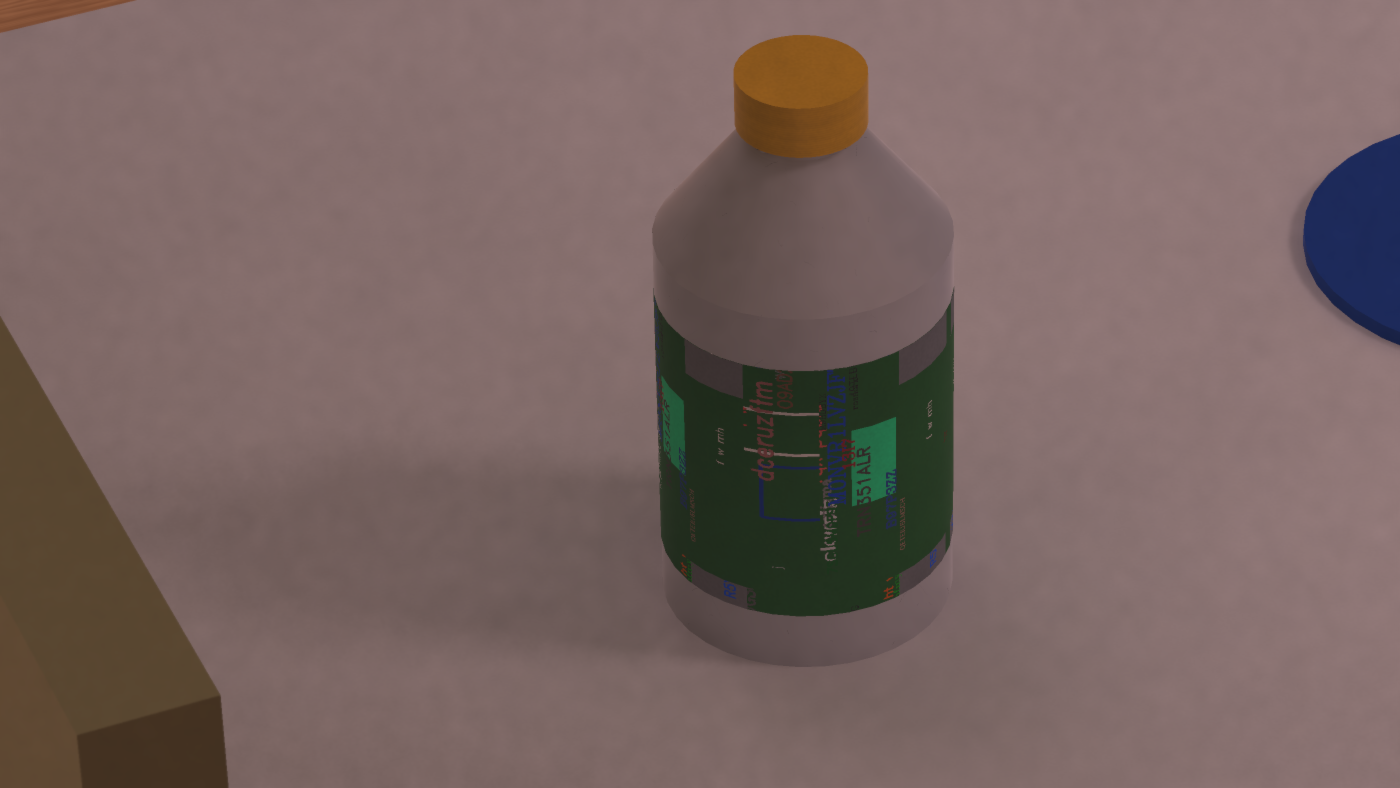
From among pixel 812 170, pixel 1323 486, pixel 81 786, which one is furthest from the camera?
pixel 1323 486

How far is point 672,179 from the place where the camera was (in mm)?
1553

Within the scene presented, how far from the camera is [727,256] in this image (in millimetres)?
1337

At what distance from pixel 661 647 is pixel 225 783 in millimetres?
597

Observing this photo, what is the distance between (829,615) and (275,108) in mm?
278

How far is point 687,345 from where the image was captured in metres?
1.351

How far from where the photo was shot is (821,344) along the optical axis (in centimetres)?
133.6

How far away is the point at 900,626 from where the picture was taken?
54.83 inches

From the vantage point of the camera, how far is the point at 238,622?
140.8 centimetres

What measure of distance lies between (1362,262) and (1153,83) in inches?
3.99

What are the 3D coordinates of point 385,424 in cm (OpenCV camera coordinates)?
(-7.7, 0.7, 147.0)

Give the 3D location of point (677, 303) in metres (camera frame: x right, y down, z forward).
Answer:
(-0.005, -0.020, 1.348)

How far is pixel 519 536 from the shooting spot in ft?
4.700

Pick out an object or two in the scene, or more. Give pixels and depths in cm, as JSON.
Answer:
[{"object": "bottle", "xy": [804, 374], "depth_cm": 134.1}]

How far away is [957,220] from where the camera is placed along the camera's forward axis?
1536mm

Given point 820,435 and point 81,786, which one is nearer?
point 81,786

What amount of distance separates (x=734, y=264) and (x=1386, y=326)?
0.730ft

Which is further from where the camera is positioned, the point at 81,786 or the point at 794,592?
the point at 794,592
